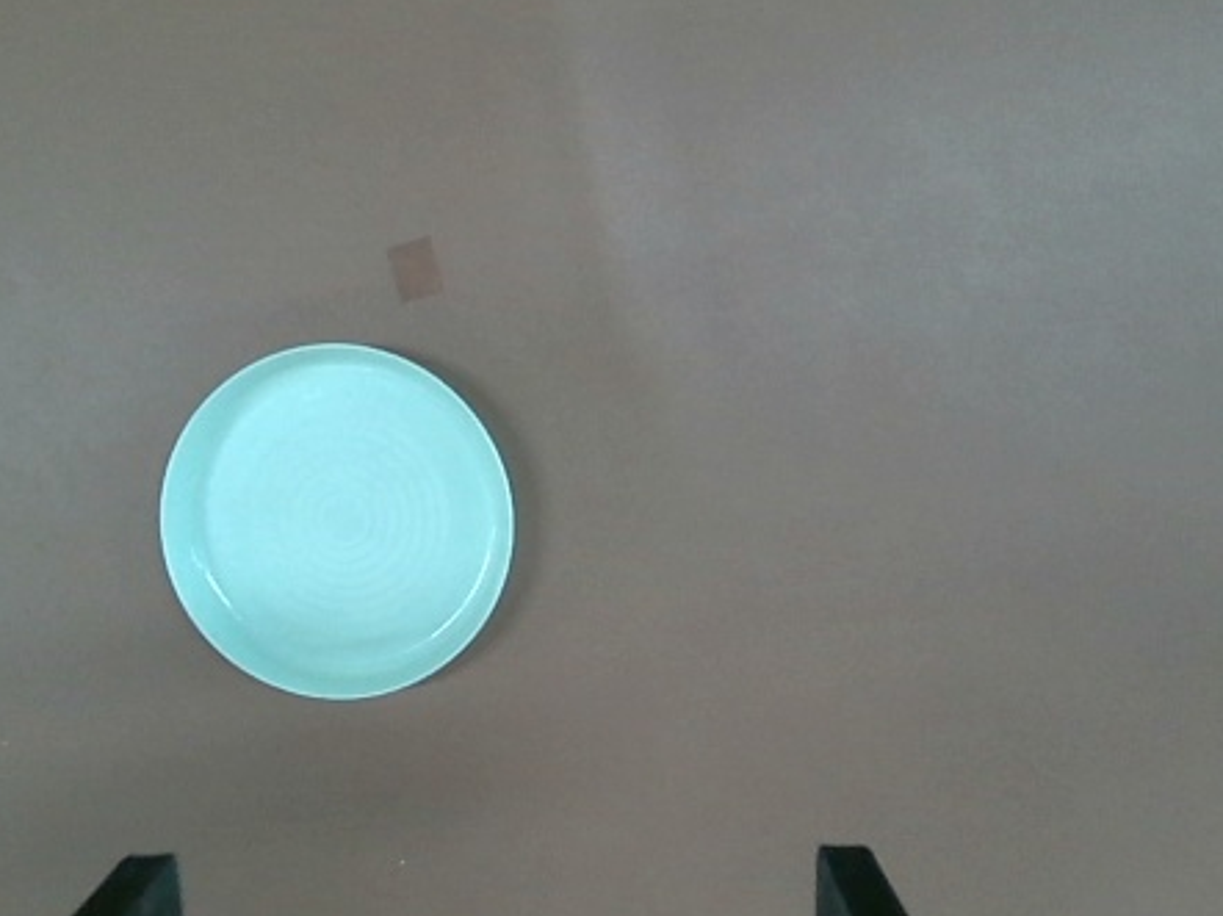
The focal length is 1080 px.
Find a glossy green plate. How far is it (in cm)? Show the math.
Position in the image: (333, 507)
Edge pixels: (337, 344), (337, 698)
Size in pixels = 698 - 344 = 354 px
Actual size: about 18.6 cm
Distance = focal length * actual size / size in pixels = 1080 * 18.6 / 354 = 56.7 cm
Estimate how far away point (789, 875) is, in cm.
57.1
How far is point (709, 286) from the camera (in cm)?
55.2
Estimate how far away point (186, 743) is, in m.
0.581
